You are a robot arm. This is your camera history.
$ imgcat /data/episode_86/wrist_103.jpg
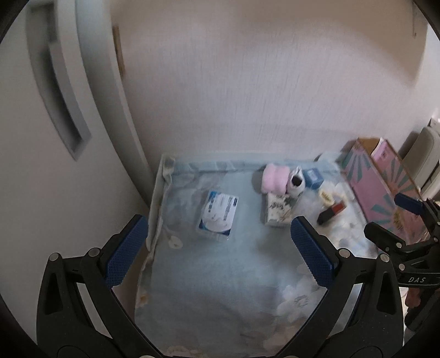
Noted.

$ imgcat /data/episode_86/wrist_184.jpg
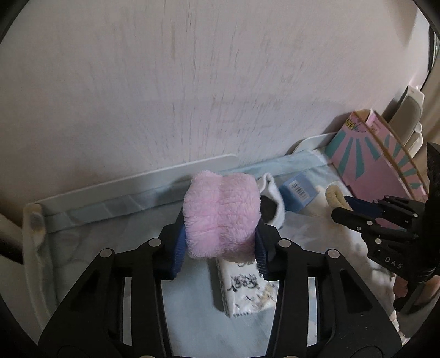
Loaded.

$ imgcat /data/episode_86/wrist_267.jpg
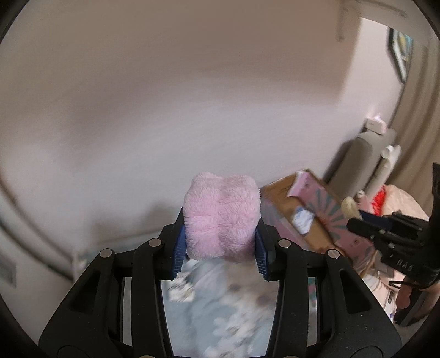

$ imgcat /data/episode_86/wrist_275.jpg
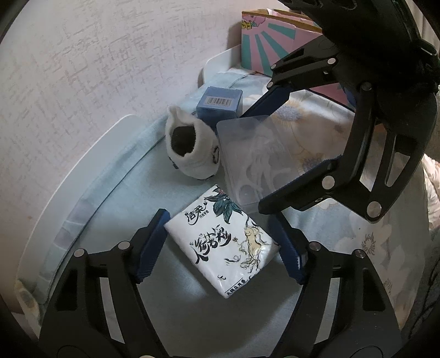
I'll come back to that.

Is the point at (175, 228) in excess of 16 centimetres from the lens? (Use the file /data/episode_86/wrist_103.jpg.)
Yep
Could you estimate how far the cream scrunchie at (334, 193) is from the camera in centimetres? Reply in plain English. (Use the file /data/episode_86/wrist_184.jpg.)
The depth is 18.1 centimetres.
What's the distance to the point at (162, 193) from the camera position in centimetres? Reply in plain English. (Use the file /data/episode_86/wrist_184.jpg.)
The point at (162, 193) sits about 17.4 centimetres away.
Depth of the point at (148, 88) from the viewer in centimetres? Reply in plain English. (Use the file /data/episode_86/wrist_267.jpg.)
Depth: 17.2 centimetres.
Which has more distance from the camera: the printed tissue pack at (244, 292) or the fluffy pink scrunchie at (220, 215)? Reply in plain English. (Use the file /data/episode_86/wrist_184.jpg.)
The printed tissue pack lies farther out.
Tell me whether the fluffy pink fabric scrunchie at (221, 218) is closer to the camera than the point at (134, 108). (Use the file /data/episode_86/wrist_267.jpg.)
Yep
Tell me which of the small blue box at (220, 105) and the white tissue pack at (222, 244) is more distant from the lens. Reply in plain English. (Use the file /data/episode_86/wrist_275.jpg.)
The small blue box lies farther out.
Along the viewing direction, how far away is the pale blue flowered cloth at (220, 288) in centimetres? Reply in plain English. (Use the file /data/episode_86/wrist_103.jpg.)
That's 21.8 centimetres.
